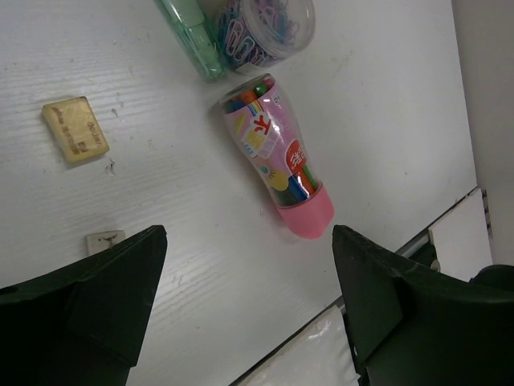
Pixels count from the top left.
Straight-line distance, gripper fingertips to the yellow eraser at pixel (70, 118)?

116 millimetres

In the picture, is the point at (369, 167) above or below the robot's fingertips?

Above

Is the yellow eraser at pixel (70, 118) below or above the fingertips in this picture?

Above

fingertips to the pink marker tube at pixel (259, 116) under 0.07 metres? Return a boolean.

False

